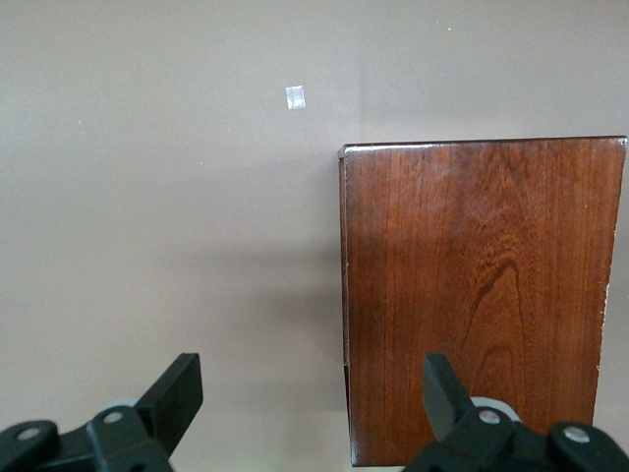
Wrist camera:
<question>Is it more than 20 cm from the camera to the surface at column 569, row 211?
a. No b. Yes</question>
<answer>b</answer>
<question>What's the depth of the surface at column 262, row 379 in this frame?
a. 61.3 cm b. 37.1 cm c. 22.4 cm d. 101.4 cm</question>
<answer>a</answer>
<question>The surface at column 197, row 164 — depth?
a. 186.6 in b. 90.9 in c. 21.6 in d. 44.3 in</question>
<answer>c</answer>
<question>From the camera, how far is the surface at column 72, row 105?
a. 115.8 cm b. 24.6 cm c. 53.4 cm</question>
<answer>c</answer>
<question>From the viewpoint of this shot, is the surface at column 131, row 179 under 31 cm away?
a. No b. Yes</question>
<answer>a</answer>
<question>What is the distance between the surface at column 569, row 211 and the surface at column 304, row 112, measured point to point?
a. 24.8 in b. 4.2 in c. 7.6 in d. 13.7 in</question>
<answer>d</answer>
